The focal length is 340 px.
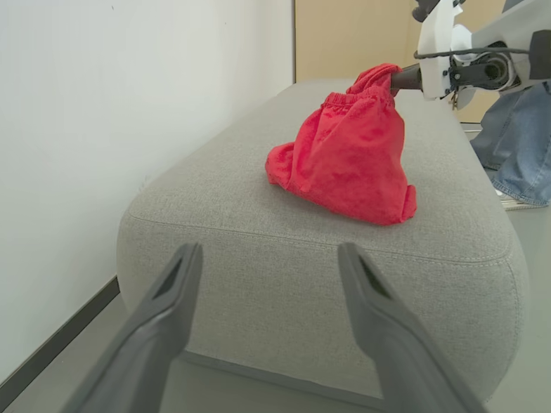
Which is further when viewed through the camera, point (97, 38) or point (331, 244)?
point (97, 38)

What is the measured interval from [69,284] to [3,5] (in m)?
0.523

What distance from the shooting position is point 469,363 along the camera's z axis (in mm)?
390

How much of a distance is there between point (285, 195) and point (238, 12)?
1078mm

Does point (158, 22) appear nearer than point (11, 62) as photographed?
No

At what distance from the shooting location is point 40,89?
0.625 meters

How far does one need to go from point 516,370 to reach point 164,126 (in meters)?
0.995

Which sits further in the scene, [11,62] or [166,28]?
[166,28]

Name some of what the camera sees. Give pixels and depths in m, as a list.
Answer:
- plain red garment (351, 157): 0.395 m
- seat (320, 262): 0.410 m

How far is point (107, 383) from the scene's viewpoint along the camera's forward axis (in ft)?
0.205

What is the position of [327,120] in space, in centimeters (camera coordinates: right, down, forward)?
(6.3, -10.5, 42.3)

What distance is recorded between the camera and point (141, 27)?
832 mm

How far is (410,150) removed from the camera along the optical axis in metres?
0.593

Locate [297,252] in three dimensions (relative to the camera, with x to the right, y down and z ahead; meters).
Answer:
(0.027, 0.057, 0.419)

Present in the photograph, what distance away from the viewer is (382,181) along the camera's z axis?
39.2 cm

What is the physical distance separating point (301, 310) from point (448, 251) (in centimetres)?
18.7

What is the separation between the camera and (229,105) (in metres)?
1.299

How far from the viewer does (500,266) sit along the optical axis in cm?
37.2
